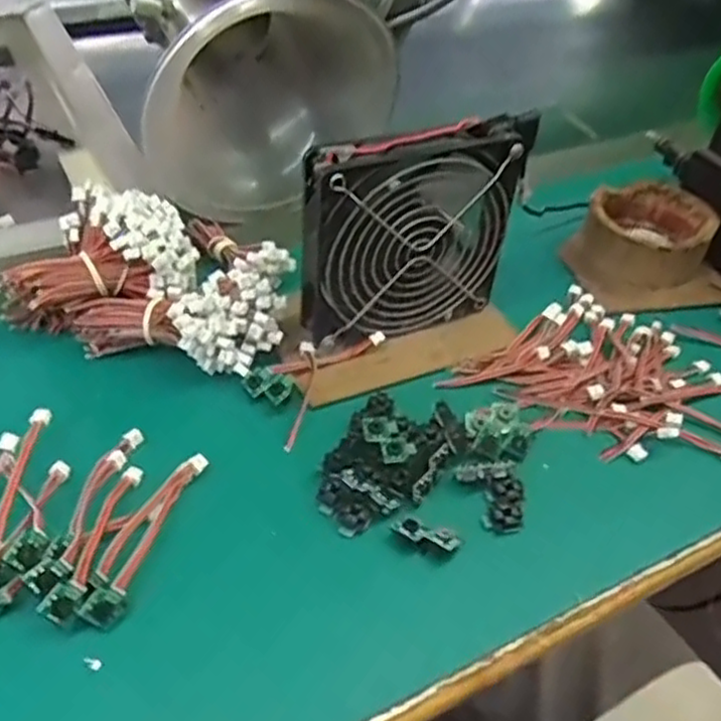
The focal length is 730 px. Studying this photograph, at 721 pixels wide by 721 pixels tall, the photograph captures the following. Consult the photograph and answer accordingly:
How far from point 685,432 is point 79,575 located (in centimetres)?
31.4

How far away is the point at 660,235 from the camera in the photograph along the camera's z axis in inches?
21.66

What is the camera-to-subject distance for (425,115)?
1598 mm

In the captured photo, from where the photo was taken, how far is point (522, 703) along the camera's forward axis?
0.443m

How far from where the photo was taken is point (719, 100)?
0.490 m

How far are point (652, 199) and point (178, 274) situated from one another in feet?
1.135

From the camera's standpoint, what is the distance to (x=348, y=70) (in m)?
0.504

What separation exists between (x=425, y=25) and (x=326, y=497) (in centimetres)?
129.0

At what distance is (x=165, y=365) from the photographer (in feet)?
1.377

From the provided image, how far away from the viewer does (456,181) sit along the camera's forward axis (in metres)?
0.392

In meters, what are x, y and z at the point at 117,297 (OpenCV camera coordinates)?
(-0.141, -0.037, 0.423)

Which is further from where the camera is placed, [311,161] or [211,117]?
[211,117]

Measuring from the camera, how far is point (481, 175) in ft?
1.301

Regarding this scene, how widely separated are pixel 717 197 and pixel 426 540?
33.5 centimetres

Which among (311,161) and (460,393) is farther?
(460,393)

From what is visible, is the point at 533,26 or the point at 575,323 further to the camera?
the point at 533,26

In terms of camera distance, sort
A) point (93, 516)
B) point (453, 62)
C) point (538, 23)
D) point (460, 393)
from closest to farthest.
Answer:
point (93, 516) < point (460, 393) < point (538, 23) < point (453, 62)

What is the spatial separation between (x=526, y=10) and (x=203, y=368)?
1.033 m

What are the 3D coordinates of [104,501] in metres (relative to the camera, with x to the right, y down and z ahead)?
(-0.120, 0.066, 0.341)

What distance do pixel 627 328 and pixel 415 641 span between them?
245mm

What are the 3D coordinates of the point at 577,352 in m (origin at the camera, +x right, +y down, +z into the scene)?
(0.130, -0.005, 0.437)

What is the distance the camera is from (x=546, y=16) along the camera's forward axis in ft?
3.773

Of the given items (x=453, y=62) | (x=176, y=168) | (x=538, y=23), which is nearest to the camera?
(x=176, y=168)
